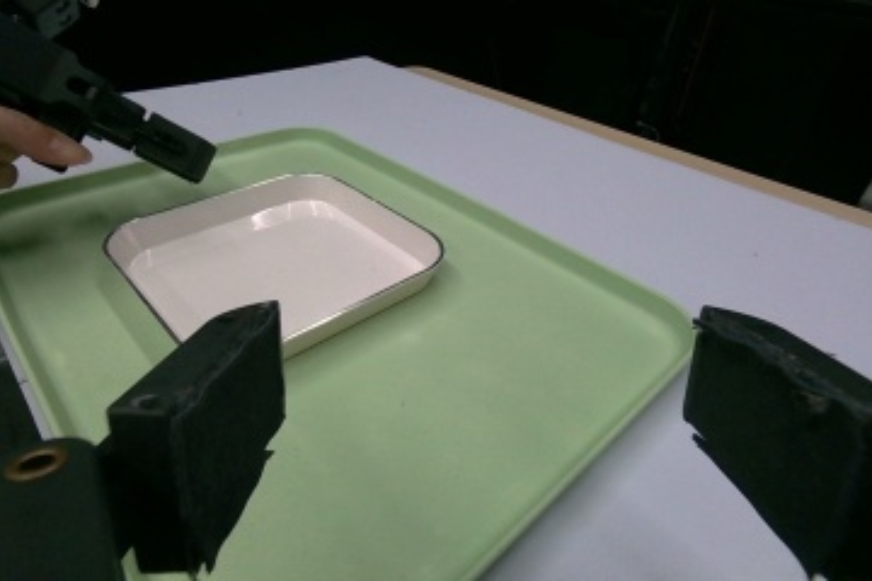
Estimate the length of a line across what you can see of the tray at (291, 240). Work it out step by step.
True size ≈ 15.7 cm
Opposite edges: (151, 306), (420, 226)
Apparent size = √((420 - 151)² + (306 - 226)²) = 281 px
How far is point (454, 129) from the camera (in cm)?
53.1
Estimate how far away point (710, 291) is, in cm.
32.4
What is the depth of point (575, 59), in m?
1.73
